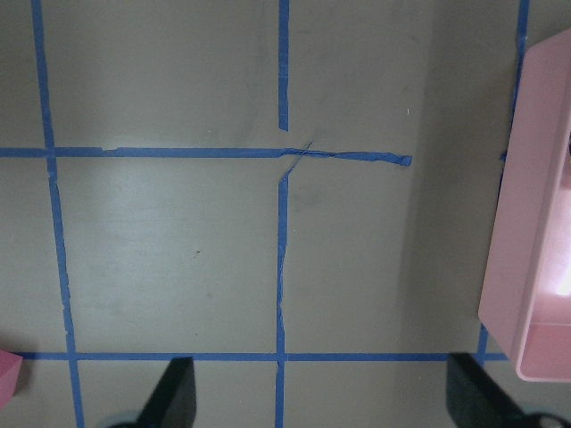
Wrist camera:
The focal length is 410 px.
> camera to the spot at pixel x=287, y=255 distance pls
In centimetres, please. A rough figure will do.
46
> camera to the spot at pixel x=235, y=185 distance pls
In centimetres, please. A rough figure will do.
44
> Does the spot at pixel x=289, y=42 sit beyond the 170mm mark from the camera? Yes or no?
yes
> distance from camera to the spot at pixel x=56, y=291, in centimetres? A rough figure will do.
46
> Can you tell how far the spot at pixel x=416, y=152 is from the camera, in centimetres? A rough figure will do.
43
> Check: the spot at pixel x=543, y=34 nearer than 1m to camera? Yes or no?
yes
